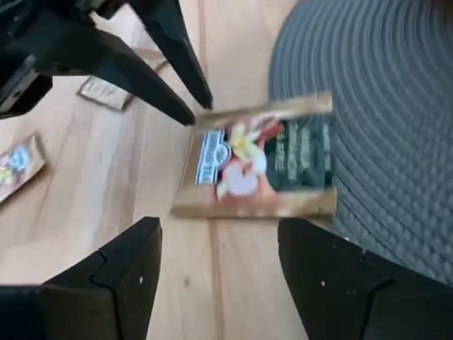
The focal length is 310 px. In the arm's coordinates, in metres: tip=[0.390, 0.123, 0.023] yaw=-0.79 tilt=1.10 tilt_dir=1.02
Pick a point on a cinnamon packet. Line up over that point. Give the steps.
Cinnamon packet: at (99, 91)
Where the gripper would land: (243, 253)
Offset right in the image ≈ -0.105 m
Offset up in the image ≈ 0.161 m
Image right, in the arm's axes = (cos(yaw), sin(yaw)) = (cos(-0.79), sin(-0.79)) = (0.704, -0.710)
Image up, in the arm's axes = (-sin(yaw), cos(yaw)) = (0.710, 0.704)
Move = offset right * image right + offset up * image up = -0.105 * (0.704, -0.710) + 0.161 * (0.710, 0.704) = (0.040, 0.188) m
Target = tip + move = (0.390, 0.123) + (0.040, 0.188) = (0.430, 0.311) m
Distance to move = sqrt(0.040^2 + 0.188^2) = 0.192 m
Lined up to begin with (within 0.02 m)? 0.192 >= 0.02, so no
